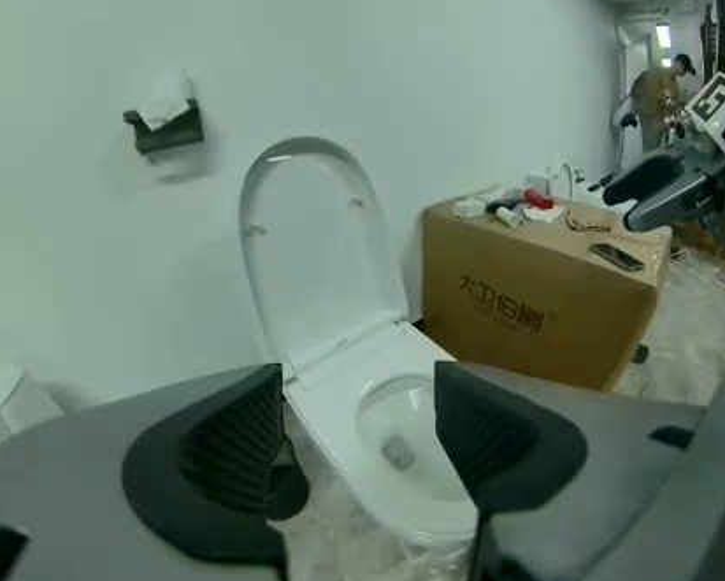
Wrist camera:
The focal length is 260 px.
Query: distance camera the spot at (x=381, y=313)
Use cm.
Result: 77.6 cm
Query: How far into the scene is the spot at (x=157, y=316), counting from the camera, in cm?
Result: 70.5 cm
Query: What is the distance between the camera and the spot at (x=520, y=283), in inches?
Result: 30.0 in
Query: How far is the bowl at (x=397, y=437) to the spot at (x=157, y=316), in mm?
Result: 809 mm
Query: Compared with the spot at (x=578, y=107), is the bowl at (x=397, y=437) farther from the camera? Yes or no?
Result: No
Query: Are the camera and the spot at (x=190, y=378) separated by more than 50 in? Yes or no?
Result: No
